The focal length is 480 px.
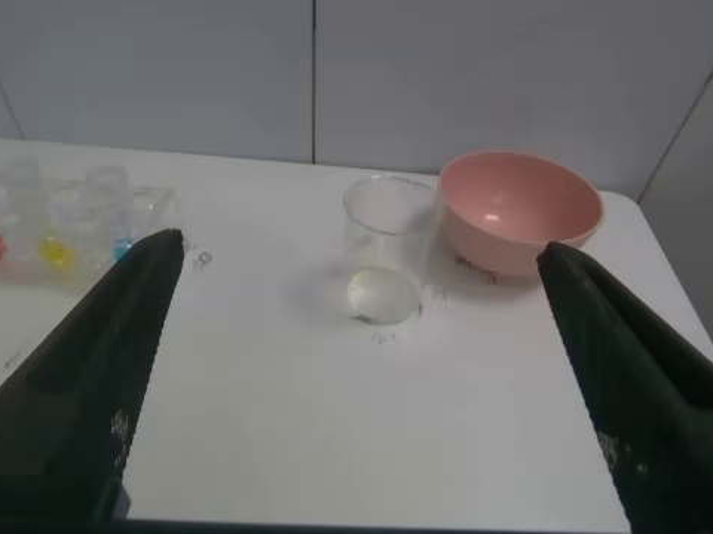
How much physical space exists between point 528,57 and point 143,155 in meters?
0.47

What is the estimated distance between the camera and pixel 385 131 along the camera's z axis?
1.884 ft

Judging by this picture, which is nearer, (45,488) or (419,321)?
(45,488)

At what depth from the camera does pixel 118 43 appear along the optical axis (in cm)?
52.2

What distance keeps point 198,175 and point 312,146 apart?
0.14 m

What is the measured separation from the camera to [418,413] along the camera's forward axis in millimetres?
368

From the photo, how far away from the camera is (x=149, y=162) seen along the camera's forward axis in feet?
1.95

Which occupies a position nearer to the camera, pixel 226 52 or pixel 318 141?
pixel 226 52

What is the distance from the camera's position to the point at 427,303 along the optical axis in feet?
1.48

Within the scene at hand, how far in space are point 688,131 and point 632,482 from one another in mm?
586

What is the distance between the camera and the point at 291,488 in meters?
0.32

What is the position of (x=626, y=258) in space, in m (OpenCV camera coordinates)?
(0.275, -0.008, 0.513)

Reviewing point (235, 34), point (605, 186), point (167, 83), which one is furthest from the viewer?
point (605, 186)

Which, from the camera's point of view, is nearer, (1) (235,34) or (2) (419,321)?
(2) (419,321)

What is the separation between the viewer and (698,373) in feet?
0.28

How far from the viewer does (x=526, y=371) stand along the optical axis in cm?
40.3

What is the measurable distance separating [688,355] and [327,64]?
50.4 cm

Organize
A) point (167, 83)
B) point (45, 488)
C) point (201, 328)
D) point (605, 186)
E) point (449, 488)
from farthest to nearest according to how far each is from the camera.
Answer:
point (605, 186) → point (167, 83) → point (201, 328) → point (449, 488) → point (45, 488)

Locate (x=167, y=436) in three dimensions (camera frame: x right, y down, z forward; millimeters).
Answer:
(-137, 123, 338)

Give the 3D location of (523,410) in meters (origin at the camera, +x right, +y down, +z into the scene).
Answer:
(0.127, 0.110, 0.377)

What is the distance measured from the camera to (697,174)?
0.58m

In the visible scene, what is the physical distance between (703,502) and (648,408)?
0.01 metres

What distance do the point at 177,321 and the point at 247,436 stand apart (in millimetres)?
130
